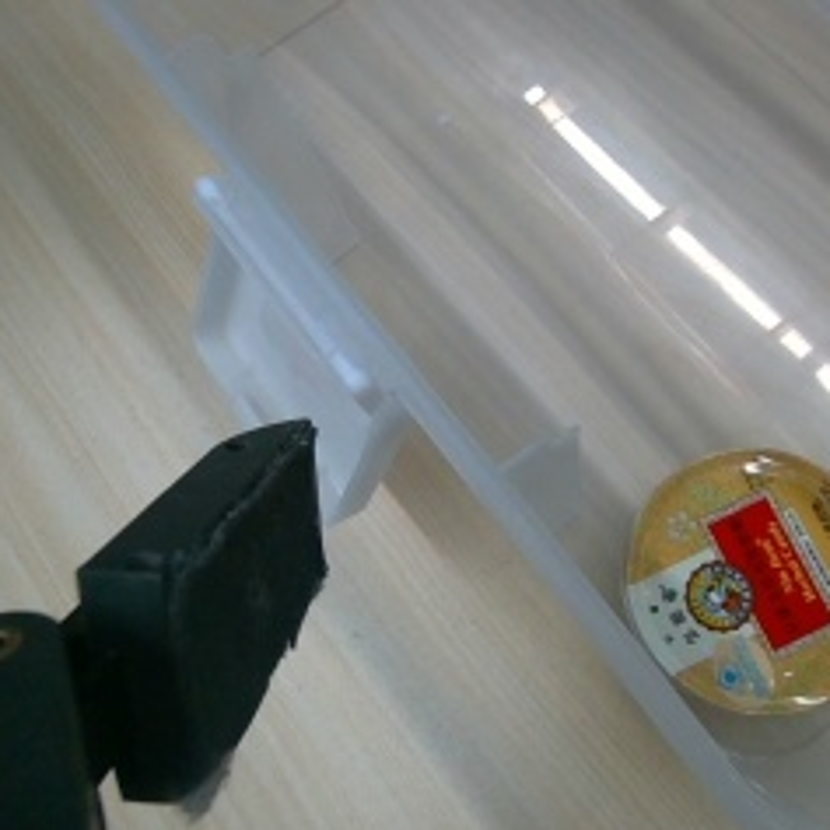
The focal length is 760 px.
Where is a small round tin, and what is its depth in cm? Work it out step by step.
Pixel: (758, 579)
Edge pixels: (759, 450), (759, 712)
Size in the image = 712 − 450 = 262 px
Physical size ≈ 6.8 cm
Depth = focal length × physical size / size in the image = 760 × 6.8 / 262 = 19.7 cm
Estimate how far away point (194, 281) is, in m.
0.27
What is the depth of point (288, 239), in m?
0.16
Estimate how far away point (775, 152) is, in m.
0.27
